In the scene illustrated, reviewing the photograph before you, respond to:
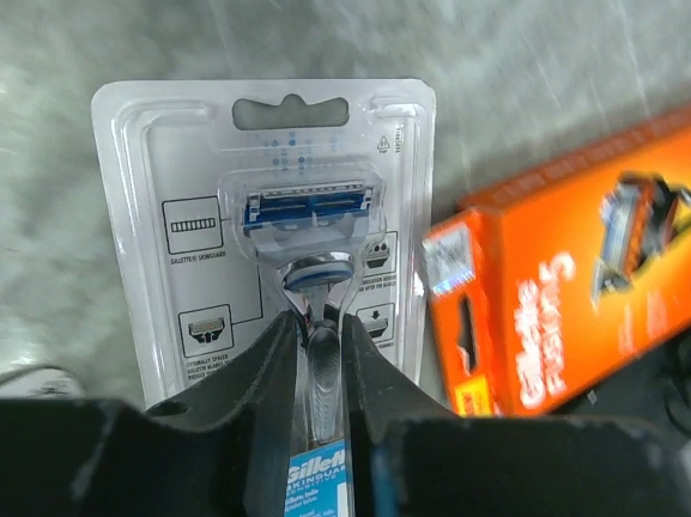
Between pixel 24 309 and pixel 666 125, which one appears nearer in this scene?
pixel 24 309

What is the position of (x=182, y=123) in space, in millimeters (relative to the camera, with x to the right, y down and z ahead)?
(-45, -37, 129)

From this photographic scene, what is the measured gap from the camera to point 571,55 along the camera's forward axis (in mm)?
180

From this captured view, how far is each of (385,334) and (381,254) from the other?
34 millimetres

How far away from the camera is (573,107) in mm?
188

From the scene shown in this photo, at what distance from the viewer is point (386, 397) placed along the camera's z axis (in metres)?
0.08

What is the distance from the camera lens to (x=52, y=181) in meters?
0.12

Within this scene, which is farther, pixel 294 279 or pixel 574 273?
pixel 574 273

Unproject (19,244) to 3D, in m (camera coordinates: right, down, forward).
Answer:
(-0.086, -0.004, 0.121)

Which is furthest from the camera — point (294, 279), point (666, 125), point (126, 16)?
point (666, 125)

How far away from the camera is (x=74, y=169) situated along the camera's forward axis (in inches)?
4.78

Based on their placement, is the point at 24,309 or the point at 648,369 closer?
the point at 24,309

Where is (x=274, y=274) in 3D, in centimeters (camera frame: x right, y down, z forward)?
(-2.3, 0.5, 15.0)

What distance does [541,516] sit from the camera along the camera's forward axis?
2.8 cm

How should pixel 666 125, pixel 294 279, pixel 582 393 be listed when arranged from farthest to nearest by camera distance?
1. pixel 582 393
2. pixel 666 125
3. pixel 294 279

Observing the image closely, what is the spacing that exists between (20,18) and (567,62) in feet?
0.58

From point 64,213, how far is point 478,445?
12.7 centimetres

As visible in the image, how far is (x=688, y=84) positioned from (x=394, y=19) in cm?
15.5

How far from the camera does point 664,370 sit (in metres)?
0.28

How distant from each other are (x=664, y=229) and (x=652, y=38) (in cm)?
7.9

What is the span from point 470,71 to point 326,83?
0.05m

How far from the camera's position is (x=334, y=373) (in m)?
0.16

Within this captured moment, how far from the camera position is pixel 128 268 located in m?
0.14
